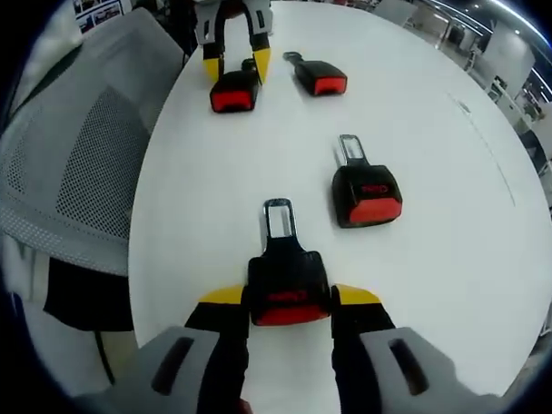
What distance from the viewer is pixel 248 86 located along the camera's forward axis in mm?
183

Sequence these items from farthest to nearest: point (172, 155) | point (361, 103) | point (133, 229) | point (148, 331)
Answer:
point (361, 103)
point (172, 155)
point (133, 229)
point (148, 331)

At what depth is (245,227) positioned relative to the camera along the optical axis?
0.153 meters

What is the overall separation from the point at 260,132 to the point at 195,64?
0.908ft

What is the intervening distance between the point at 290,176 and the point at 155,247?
139 millimetres

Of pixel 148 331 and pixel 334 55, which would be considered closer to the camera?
pixel 148 331

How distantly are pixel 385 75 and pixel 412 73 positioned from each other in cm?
13.0

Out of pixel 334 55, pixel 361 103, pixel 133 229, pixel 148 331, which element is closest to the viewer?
pixel 148 331

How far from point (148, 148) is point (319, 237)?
222 mm

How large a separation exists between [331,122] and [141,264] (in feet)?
0.821

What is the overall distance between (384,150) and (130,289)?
300 millimetres

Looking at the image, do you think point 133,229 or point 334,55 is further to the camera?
point 334,55

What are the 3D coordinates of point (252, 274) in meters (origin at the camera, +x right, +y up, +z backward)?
(-0.015, -0.045, -0.122)

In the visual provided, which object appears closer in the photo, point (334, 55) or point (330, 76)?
point (330, 76)

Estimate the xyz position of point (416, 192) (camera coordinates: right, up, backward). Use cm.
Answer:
(14.9, 1.5, -16.5)

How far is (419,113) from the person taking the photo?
0.755 ft

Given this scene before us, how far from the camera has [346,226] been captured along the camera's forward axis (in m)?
0.142

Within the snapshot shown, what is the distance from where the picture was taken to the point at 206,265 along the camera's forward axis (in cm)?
14.0

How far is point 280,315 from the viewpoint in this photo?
0.104 meters

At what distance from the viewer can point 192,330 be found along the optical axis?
0.060 metres

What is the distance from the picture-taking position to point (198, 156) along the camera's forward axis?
0.606 feet

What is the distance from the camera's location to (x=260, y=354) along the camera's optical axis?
11.1 cm

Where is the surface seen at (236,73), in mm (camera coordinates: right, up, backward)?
(-52, 172, -201)
